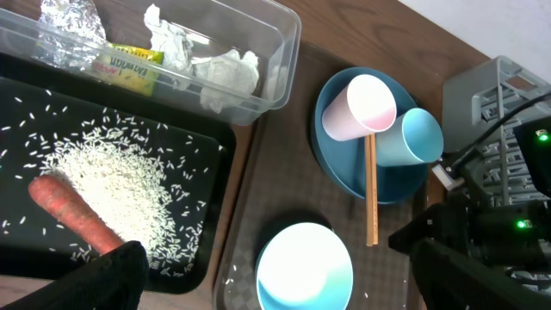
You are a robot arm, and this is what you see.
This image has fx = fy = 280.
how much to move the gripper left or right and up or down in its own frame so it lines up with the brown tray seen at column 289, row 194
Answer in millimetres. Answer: 17 mm right, then 141 mm down.
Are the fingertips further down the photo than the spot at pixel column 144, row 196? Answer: Yes.
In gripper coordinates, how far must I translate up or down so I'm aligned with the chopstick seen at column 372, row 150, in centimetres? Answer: 9.6 cm down.
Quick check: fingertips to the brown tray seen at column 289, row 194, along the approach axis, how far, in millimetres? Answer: 246 mm.
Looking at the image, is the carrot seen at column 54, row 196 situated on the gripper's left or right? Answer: Left.
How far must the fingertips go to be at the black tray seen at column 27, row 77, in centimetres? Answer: 34.8 cm.
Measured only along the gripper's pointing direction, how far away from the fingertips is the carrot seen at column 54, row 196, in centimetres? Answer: 14.6 cm.
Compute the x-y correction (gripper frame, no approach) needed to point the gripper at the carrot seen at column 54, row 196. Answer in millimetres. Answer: 209 mm left, then 77 mm down.
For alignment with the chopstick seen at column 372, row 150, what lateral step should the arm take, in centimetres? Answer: 13.5 cm right.
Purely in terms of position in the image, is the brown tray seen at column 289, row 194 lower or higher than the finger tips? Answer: Higher.
